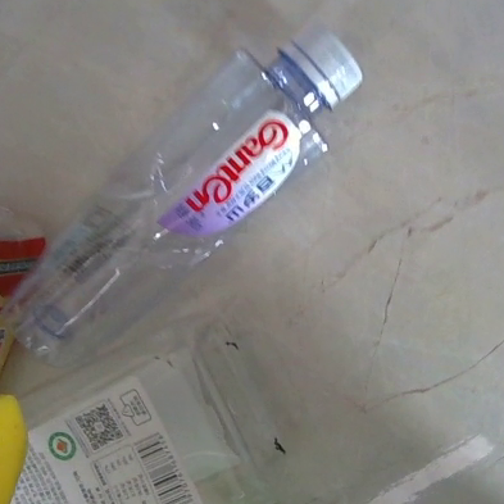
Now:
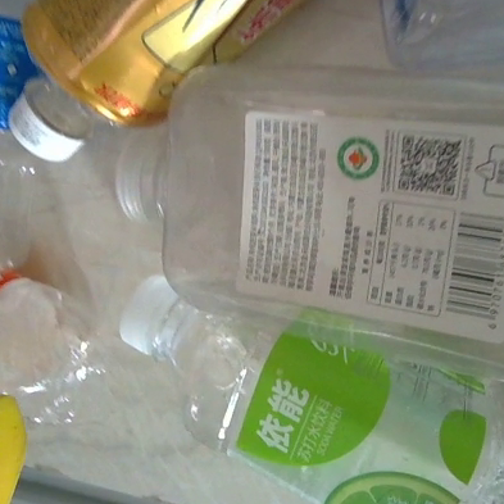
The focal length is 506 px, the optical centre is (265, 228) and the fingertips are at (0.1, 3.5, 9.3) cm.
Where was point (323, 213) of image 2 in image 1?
[65, 492]
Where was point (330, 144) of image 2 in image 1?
[42, 446]
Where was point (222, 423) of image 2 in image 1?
out of view
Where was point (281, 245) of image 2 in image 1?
out of view
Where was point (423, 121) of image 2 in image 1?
[78, 404]
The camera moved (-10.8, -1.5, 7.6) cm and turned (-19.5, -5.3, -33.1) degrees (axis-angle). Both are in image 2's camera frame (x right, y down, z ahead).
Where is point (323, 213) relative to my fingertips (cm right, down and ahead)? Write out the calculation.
In image 1: (65, 492)
Lens distortion: small
With the camera's turn undone = (65, 492) rotated by (19.5, 5.3, 33.1) degrees = (74, 184)
Disparity in x = 74 − 323 = -249 px
Pixels from centre = 74 − 265 = -191 px
Depth = (focal length × move right − pixels from centre × move ahead) ÷ disparity = (506 × (-10.8) − (-191) × 7.6) ÷ (-249) = (-5464.8 − (-1451.6)) ÷ (-249) = -4013.2 ÷ (-249) = 16.1 cm
Right of the camera = (x − centre x) × depth ÷ focal length = (323 − 265) × 16.1 ÷ 506 = 1.8 cm
Down from the camera = (y − centre y) × depth ÷ focal length = (213 − 228) × 16.1 ÷ 506 = -0.5 cm
From the fingertips = (right, down, depth) − fingertips = (1.8, -0.5, 16.1) − (0.1, 3.5, 9.3) = (1.7, -4.0, 6.8) cm
Would the fingertips close on that exact spot? no
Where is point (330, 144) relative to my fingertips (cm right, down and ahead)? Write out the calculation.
In image 1: (42, 446)
Lens distortion: small
With the camera's turn undone = (42, 446) rotated by (19.5, 5.3, 33.1) degrees = (73, 137)
Disparity in x = 73 − 330 = -257 px
Pixels from centre = 73 − 265 = -192 px
Depth = (focal length × move right − pixels from centre × move ahead) ÷ disparity = (506 × (-10.8) − (-192) × 7.6) ÷ (-257) = (-5464.8 − (-1459.2)) ÷ (-257) = -4005.6 ÷ (-257) = 15.6 cm
Right of the camera = (x − centre x) × depth ÷ focal length = (330 − 265) × 15.6 ÷ 506 = 2.0 cm
Down from the camera = (y − centre y) × depth ÷ focal length = (144 − 228) × 15.6 ÷ 506 = -2.6 cm
From the fingertips = (right, down, depth) − fingertips = (2.0, -2.6, 15.6) − (0.1, 3.5, 9.3) = (1.9, -6.1, 6.3) cm
Would the fingertips close on that exact spot? no
